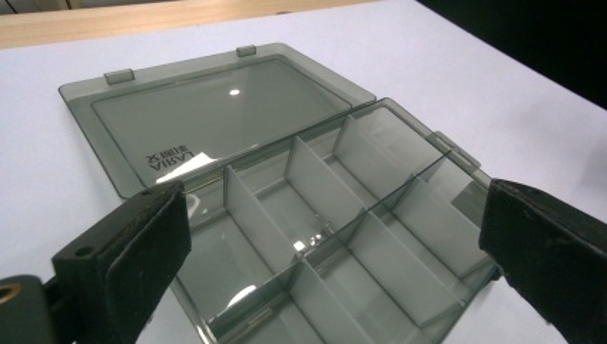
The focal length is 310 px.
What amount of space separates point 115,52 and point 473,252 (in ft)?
1.057

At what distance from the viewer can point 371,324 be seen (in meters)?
0.171

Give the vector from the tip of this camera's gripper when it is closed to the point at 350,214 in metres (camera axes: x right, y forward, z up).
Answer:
(0.017, 0.068, -0.017)

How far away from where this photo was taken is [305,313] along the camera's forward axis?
0.540 ft

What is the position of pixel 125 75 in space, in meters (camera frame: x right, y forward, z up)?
(-0.140, 0.243, 0.076)

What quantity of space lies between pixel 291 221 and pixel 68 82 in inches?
7.98

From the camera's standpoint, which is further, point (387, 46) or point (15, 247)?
point (387, 46)

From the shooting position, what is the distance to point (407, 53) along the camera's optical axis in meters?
0.401

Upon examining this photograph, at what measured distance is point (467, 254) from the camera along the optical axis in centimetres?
18.9

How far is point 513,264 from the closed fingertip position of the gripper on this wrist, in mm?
58

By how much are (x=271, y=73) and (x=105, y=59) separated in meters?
0.142

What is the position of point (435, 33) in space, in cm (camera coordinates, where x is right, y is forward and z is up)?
(19.9, 46.5, 20.8)

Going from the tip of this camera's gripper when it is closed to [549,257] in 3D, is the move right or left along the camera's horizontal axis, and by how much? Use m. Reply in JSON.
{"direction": "right", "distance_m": 0.044}

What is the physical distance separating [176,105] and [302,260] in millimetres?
166

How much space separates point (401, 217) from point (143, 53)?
0.263 m

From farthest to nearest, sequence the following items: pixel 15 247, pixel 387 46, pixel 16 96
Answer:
pixel 387 46 > pixel 16 96 > pixel 15 247

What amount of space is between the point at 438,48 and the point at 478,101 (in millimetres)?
116

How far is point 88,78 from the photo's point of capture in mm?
244

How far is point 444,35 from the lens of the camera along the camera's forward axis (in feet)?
1.530

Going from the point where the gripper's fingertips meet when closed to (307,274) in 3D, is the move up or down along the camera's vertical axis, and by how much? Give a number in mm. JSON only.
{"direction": "down", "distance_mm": 40}

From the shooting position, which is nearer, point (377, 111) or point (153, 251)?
point (153, 251)

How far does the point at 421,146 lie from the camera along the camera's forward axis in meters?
0.238

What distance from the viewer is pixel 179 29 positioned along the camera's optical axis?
1.050ft

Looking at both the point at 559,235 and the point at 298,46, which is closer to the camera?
the point at 559,235

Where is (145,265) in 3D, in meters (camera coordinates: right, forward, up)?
(-0.034, 0.066, -0.020)

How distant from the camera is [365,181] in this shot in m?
0.232

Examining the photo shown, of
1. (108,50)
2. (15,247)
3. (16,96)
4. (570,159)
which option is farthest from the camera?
(570,159)
